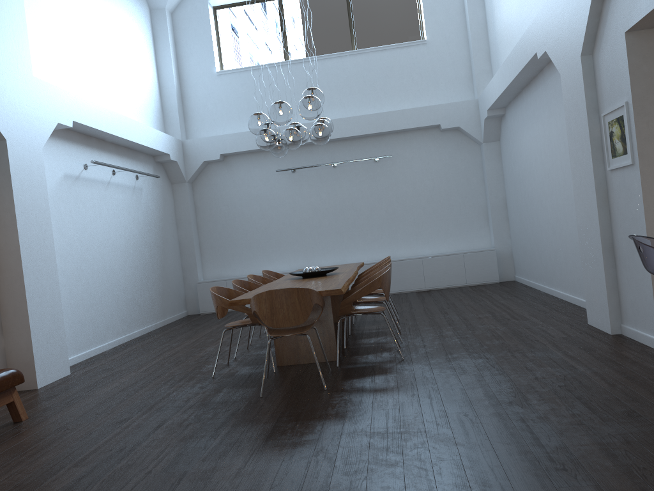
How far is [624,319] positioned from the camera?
507 cm

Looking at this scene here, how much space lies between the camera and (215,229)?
36.6 feet

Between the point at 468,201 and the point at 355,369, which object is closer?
the point at 355,369

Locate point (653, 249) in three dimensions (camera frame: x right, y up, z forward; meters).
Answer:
(1.62, -0.02, 2.81)

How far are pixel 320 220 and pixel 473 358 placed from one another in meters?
6.39

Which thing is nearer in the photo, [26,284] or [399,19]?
[26,284]

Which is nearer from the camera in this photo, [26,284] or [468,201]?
[26,284]

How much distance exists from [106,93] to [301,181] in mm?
3851

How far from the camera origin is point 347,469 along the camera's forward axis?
289cm

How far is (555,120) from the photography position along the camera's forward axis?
699cm

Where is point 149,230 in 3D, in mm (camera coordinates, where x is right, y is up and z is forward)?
(-3023, 256, 9660)

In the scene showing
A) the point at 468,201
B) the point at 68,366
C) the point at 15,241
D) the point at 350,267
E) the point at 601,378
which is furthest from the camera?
the point at 468,201

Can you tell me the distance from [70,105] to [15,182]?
65.1 inches

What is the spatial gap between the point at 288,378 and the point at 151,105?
7.19m

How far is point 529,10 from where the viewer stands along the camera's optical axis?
24.7 feet

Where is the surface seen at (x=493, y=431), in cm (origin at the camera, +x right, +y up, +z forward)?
(93, -104, 317)

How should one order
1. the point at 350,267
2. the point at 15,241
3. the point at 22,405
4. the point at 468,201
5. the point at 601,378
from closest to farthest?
the point at 601,378, the point at 22,405, the point at 15,241, the point at 350,267, the point at 468,201

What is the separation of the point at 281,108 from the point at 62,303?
3.72m

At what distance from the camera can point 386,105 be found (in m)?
10.8

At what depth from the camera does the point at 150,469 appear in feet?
10.5

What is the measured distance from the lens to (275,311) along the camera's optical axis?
4.48 metres

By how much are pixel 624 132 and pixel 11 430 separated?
538cm

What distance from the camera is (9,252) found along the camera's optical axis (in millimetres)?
5751
